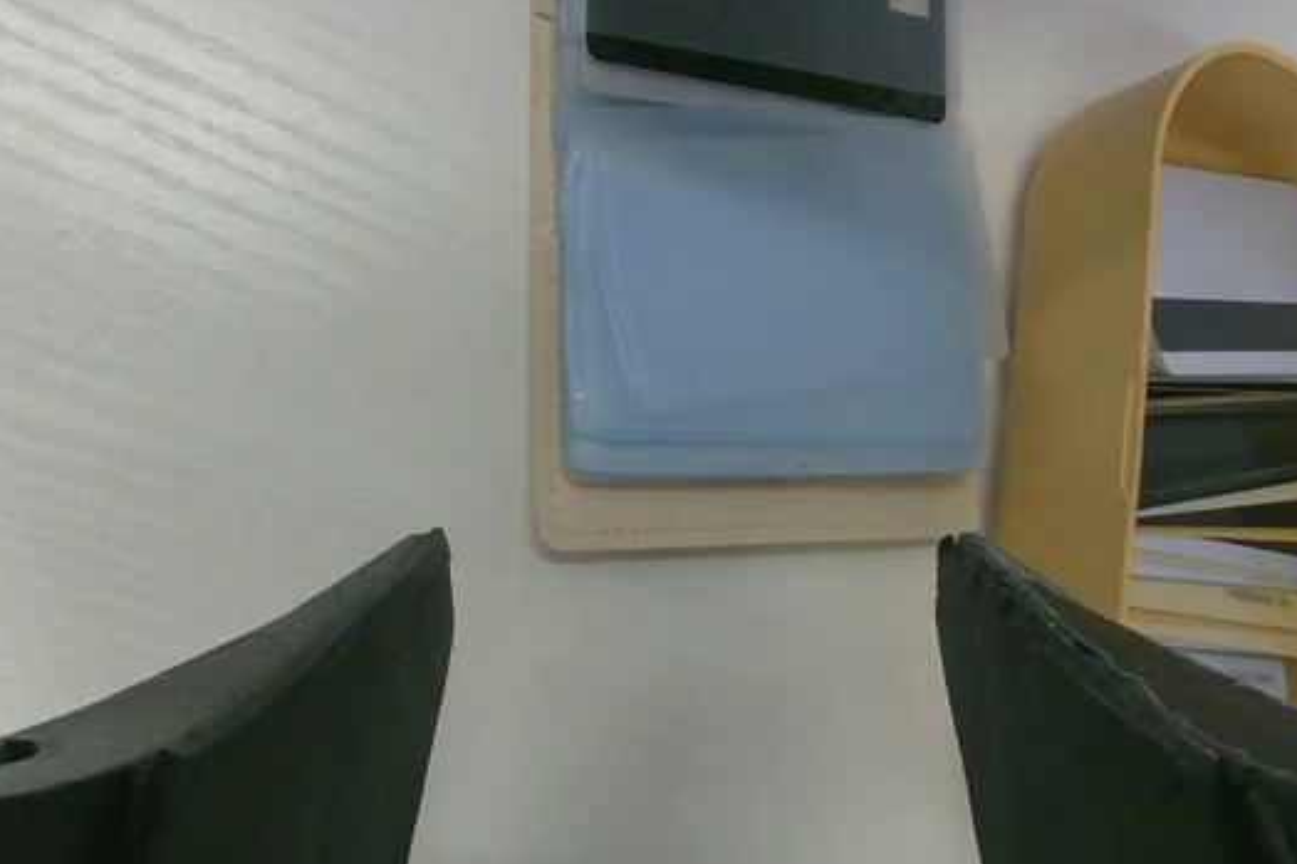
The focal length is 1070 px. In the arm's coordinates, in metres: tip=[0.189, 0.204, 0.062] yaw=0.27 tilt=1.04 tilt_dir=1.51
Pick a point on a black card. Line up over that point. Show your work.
Black card: at (805, 18)
Where the gripper would land: (556, 542)
Error right in the image: about 0.051 m
Error up in the image: about 0.107 m
Image right, in the arm's axes = (cos(yaw), sin(yaw)) = (cos(0.27), sin(0.27)) = (0.964, 0.267)
Image up, in the arm's axes = (-sin(yaw), cos(yaw)) = (-0.267, 0.964)
Move = error right * image right + error up * image up = 0.051 * (0.964, 0.267) + 0.107 * (-0.267, 0.964) = (0.021, 0.117) m
Target = tip + move = (0.189, 0.204) + (0.021, 0.117) = (0.210, 0.321) m
Length of the move = sqrt(0.021^2 + 0.117^2) = 0.119 m
Already lined up (within 0.02 m)? 0.119 >= 0.02, so no
